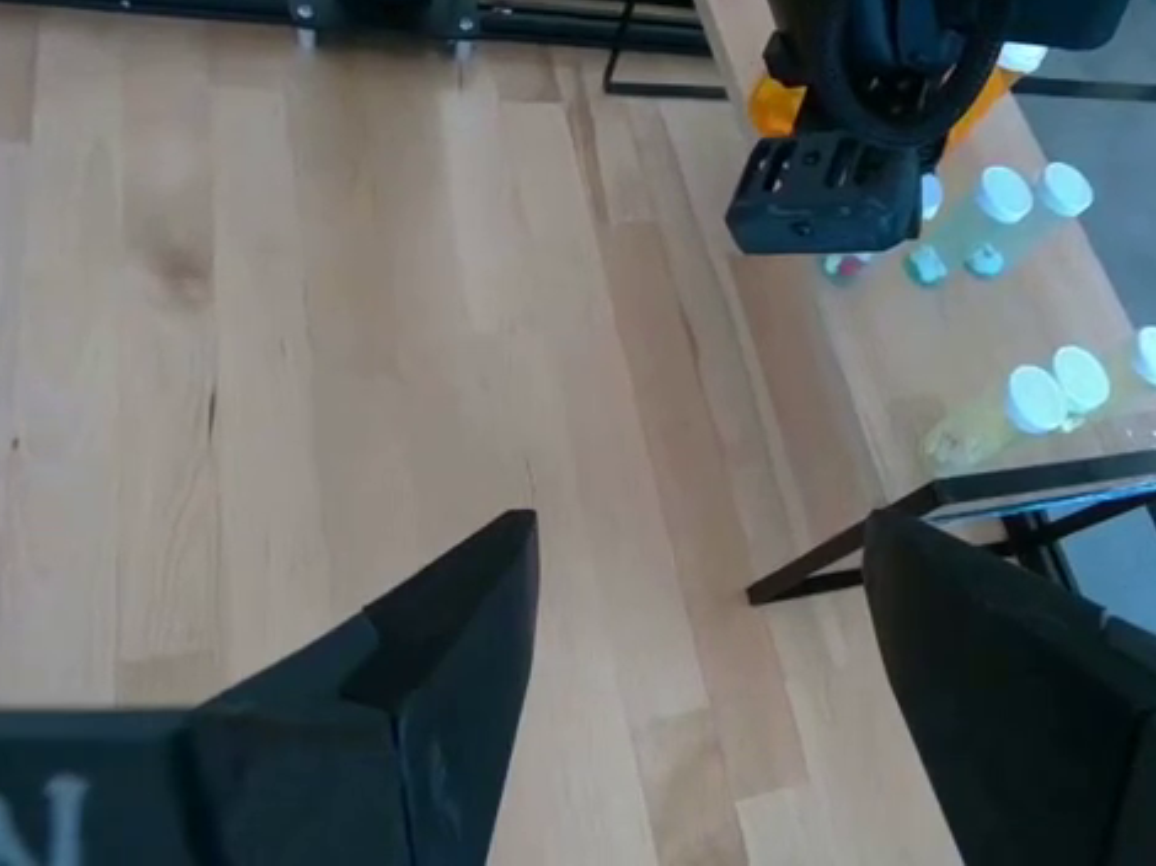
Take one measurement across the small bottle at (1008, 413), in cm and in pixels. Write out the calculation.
Actual span ≈ 6.1 cm
Edges: (927, 454), (1061, 387)
Span in pixels = √((1061 − 927)² + (454 − 387)²) = 150 px
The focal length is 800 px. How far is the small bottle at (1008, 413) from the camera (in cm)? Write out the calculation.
Distance = focal length × actual span ÷ span in pixels = 800 × 6.1 ÷ 150 = 32.5 cm
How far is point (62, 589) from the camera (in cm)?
36.9
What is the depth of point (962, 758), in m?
0.080
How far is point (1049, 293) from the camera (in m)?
0.429
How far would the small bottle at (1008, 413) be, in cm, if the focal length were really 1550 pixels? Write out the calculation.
Distance = focal length × actual span ÷ span in pixels = 1550 × 6.1 ÷ 150 = 63.0 cm
